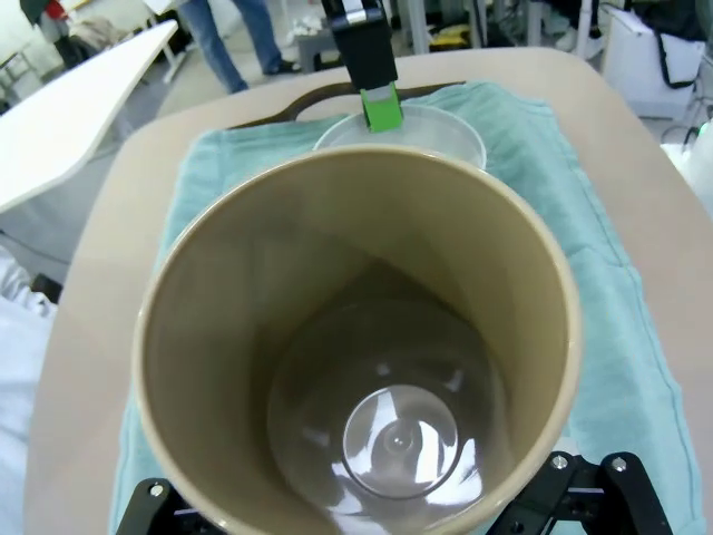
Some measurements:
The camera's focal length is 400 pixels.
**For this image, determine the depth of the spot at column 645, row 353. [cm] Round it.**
Somewhere near 21cm.

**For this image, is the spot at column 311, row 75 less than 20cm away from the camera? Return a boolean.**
false

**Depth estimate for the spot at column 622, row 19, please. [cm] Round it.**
128cm or so.

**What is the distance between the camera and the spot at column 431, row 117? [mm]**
271mm, roughly.

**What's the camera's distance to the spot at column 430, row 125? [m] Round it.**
Close to 0.27m.

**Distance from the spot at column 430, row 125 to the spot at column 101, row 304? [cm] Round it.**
Close to 31cm.

